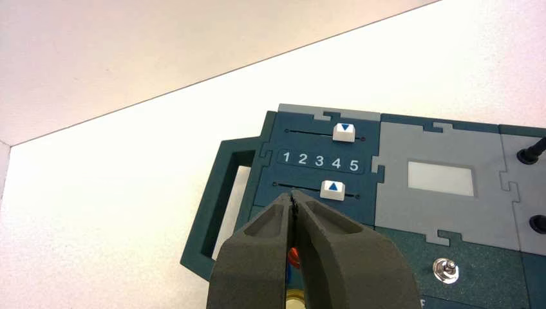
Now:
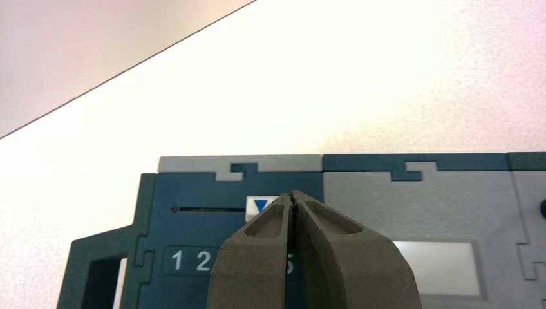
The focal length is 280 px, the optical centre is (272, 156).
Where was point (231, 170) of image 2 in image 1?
[323, 114]
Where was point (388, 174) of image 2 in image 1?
[421, 127]
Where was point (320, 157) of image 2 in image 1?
[379, 114]
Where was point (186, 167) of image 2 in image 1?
[295, 110]
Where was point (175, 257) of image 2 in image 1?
[285, 155]
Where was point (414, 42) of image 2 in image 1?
[448, 74]
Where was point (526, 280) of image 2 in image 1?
[503, 190]
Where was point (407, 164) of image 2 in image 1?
[434, 123]
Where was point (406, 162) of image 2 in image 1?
[434, 122]
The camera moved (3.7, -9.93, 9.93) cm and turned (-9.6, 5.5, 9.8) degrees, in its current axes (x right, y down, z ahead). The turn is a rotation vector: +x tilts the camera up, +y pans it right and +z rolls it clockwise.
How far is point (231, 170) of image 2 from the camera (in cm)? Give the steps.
In image 1: (323, 114)
Lens distortion: small
With the camera's turn undone = (323, 114) rotated by (9.6, -5.5, -9.8) degrees = (285, 59)
Parallax in y = 59 - 170 = -111 px
Pixels from centre = 59 - 156 = -97 px
Depth = (focal length * move down - pixels from centre * move ahead) / parallax = (280 * (-9.93) - (-97) * 9.93) / (-111) = (-2780.4 - (-963.21)) / (-111) = -1817.19 / (-111) = 16.4 cm
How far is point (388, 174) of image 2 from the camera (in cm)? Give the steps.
In image 1: (421, 127)
Lens distortion: small
With the camera's turn undone = (421, 127) rotated by (9.6, -5.5, -9.8) degrees = (382, 58)
Parallax in y = 58 - 174 = -116 px
Pixels from centre = 58 - 156 = -98 px
Depth = (focal length * move down - pixels from centre * move ahead) / parallax = (280 * (-9.93) - (-98) * 9.93) / (-116) = (-2780.4 - (-973.14)) / (-116) = -1807.26 / (-116) = 15.6 cm
